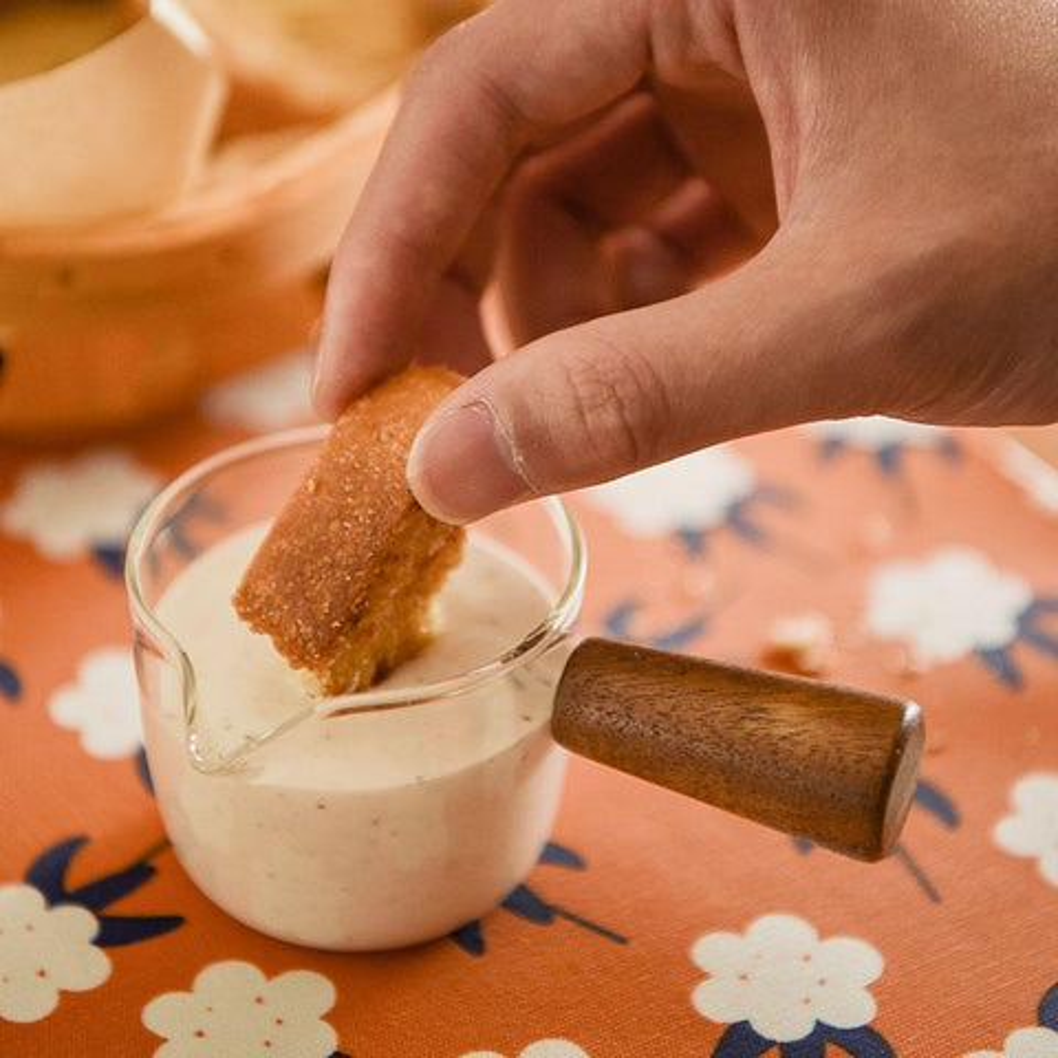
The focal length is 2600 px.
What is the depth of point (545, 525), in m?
0.40
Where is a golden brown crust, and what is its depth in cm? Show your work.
Position in the image: (355, 545)
Edges: (320, 688), (408, 369)
Apparent size = sqrt((408 - 320)^2 + (688 - 369)^2) = 331 px
True size: about 4.7 cm
Depth = focal length * true size / apparent size = 2600 * 4.7 / 331 = 36.9 cm
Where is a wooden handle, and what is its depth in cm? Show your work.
Position in the image: (746, 741)
Edges: (560, 688), (913, 790)
Apparent size = sqrt((913 - 560)^2 + (790 - 688)^2) = 367 px
True size: about 5.0 cm
Depth = focal length * true size / apparent size = 2600 * 5.0 / 367 = 35.4 cm
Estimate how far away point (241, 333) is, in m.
0.50
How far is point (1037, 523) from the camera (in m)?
0.46
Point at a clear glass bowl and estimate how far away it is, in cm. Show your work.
Position in the image: (391, 759)
Edges: (148, 508), (492, 904)
Apparent size = sqrt((492 - 148)^2 + (904 - 508)^2) = 525 px
True size: about 7.4 cm
Depth = focal length * true size / apparent size = 2600 * 7.4 / 525 = 36.6 cm
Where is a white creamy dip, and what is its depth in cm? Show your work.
Position in the image: (364, 774)
Edges: (153, 770), (563, 765)
Apparent size = sqrt((563 - 153)^2 + (770 - 765)^2) = 410 px
True size: about 5.8 cm
Depth = focal length * true size / apparent size = 2600 * 5.8 / 410 = 36.8 cm
